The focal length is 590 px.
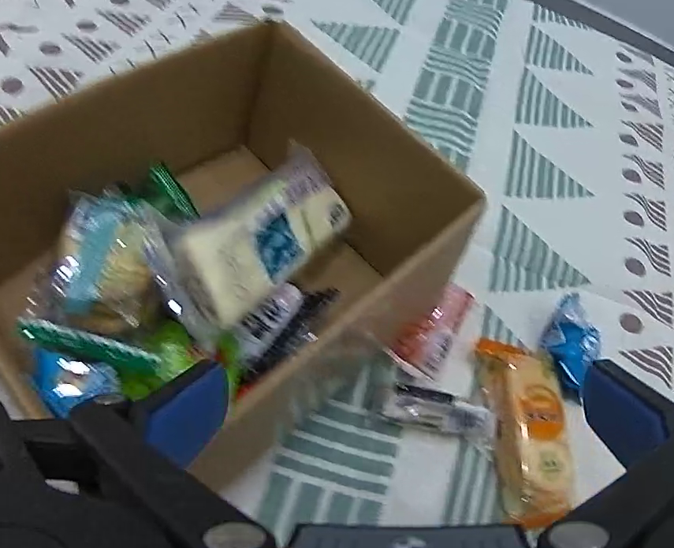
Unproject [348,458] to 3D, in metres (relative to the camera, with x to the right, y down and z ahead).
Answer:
(0.004, 0.087, 0.266)

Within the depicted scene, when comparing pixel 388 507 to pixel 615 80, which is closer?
pixel 388 507

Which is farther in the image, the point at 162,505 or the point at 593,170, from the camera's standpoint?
the point at 593,170

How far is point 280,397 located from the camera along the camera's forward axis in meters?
0.195

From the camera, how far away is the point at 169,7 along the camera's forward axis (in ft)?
1.388

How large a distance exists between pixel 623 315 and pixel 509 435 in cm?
13.6

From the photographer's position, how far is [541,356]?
0.303 metres

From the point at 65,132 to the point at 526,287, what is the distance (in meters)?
0.269

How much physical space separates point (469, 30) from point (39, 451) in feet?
1.610

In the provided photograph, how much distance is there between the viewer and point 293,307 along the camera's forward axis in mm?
260

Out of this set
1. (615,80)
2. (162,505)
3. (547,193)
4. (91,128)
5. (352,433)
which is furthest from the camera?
(615,80)

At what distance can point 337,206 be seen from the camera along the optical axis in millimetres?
297

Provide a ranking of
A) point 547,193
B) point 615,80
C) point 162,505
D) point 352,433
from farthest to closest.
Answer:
point 615,80, point 547,193, point 352,433, point 162,505

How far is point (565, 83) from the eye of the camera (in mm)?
463

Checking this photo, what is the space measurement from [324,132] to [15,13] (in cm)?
29.3

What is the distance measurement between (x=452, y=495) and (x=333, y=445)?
2.43 inches

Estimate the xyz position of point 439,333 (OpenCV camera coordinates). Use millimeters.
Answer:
(51, 31, 293)

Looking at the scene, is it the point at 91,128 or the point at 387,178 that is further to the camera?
the point at 387,178

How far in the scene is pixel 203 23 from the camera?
418mm

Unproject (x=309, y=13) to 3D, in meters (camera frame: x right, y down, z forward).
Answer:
(-0.027, -0.213, 0.450)

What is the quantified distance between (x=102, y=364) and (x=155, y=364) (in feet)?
0.075

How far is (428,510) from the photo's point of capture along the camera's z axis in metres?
0.258

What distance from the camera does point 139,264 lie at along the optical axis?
0.239 meters
